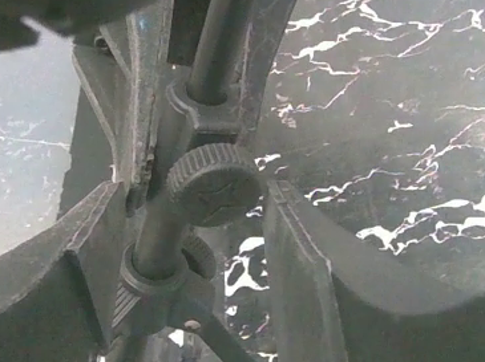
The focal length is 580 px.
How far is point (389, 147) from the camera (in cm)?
39.5
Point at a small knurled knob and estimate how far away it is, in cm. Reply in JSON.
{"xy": [214, 186], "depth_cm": 13.6}
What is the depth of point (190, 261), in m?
0.184
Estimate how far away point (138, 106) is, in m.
0.152
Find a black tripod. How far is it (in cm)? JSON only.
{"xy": [174, 109], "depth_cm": 14.4}
